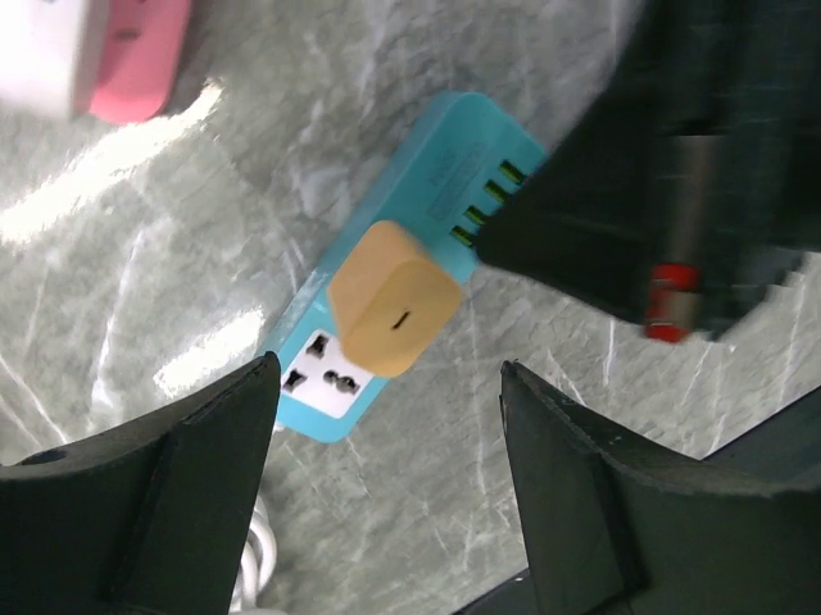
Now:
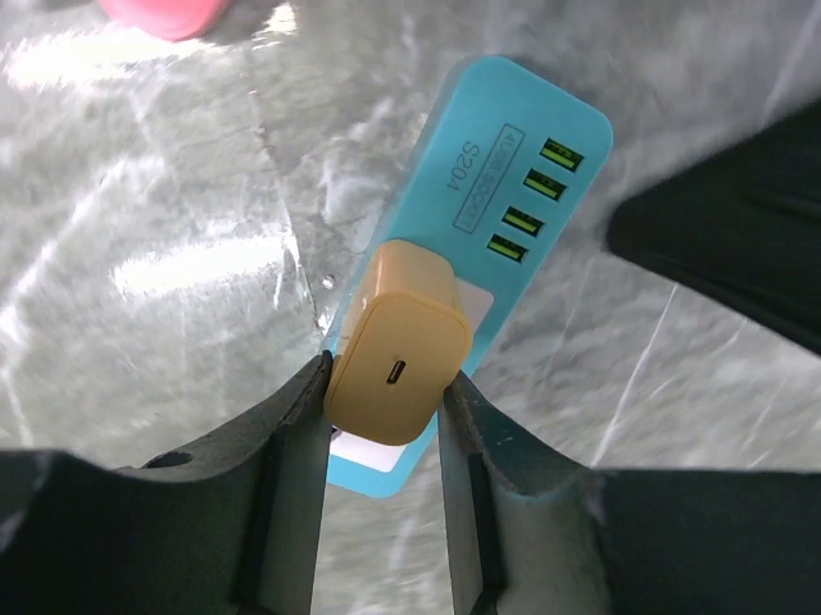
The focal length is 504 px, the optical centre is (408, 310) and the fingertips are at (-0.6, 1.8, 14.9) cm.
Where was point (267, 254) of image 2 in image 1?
[276, 261]
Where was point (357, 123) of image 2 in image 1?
[302, 130]
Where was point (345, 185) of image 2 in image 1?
[313, 180]
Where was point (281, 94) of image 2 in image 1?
[238, 130]
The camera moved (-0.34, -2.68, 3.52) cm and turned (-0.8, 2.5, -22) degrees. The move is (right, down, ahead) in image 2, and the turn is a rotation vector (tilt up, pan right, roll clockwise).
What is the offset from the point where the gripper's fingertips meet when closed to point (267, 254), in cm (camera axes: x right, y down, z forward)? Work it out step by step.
Same point in image 1: (276, 261)
Lens distortion: small
Without the rotation = (276, 261) rotated by (0.8, -2.5, 22) degrees = (282, 203)
Disparity in y = 203 - 254 = -51 px
Pixels from centre = 203 - 310 = -107 px
Depth = (focal length * move down - pixels from centre * move ahead) / disparity = (504 * (-2.68) - (-107) * 3.52) / (-51) = (-1350.72 - (-376.64)) / (-51) = -974.08 / (-51) = 19.1 cm
Right of the camera = (x - centre x) * depth / focal length = (267 - 408) * 19.1 / 504 = -5.3 cm
Down from the camera = (y - centre y) * depth / focal length = (254 - 310) * 19.1 / 504 = -2.1 cm
Offset = (right, down, depth) - fingertips = (-5.3, -2.1, 19.1) - (-0.6, 1.8, 14.9) = (-4.7, -3.9, 4.2) cm
Between the fingers? no
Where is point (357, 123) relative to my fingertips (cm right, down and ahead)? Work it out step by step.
Same point in image 1: (302, 130)
Lens distortion: small
Without the rotation = (302, 130) rotated by (0.8, -2.5, 22) degrees = (357, 90)
Disparity in y = 90 - 123 = -33 px
Pixels from centre = 90 - 310 = -220 px
Depth = (focal length * move down - pixels from centre * move ahead) / disparity = (504 * (-2.68) - (-220) * 3.52) / (-33) = (-1350.72 - (-774.4)) / (-33) = -576.32 / (-33) = 17.5 cm
Right of the camera = (x - centre x) * depth / focal length = (357 - 408) * 17.5 / 504 = -1.8 cm
Down from the camera = (y - centre y) * depth / focal length = (123 - 310) * 17.5 / 504 = -6.5 cm
Offset = (right, down, depth) - fingertips = (-1.8, -6.5, 17.5) - (-0.6, 1.8, 14.9) = (-1.2, -8.3, 2.6) cm
Between the fingers? no
